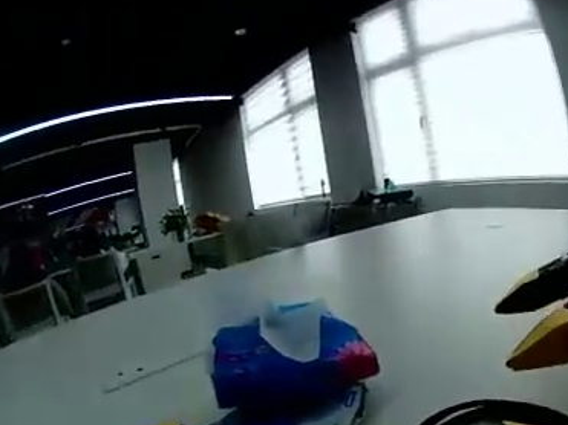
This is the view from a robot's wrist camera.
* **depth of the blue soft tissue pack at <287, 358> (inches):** 9.2
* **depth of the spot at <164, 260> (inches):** 120.3
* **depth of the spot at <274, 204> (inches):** 162.7
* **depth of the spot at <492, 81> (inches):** 69.8
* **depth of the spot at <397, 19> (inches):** 91.8
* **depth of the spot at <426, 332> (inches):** 13.7
